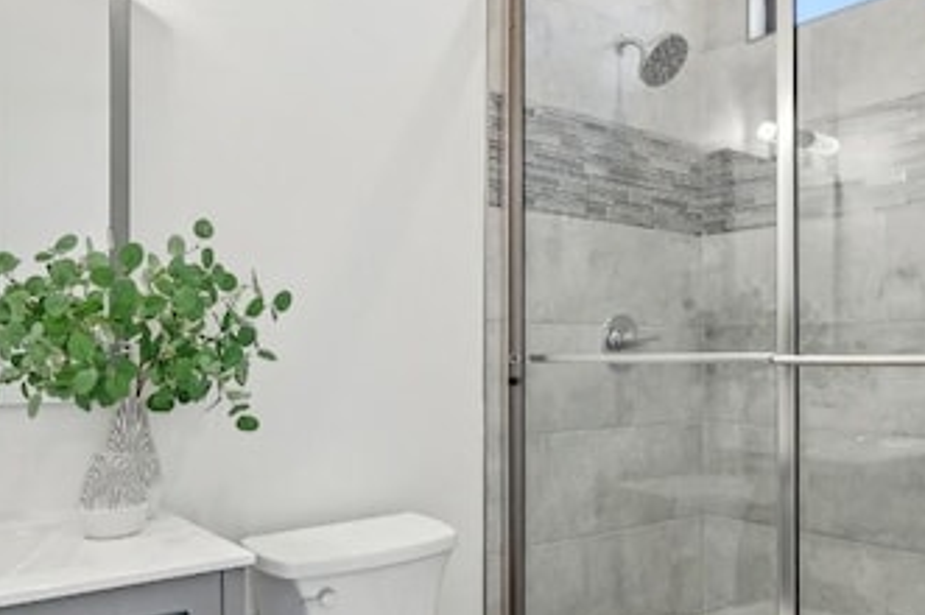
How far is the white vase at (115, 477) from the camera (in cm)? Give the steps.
Edges: (139, 400), (109, 539)
Actual size ≈ 23.2 cm
Size in pixels = √((139 − 109)² + (539 − 400)²) = 142 px
Focal length ≈ 840 px
Distance = focal length × actual size / size in pixels = 840 × 23.2 / 142 = 137.2 cm
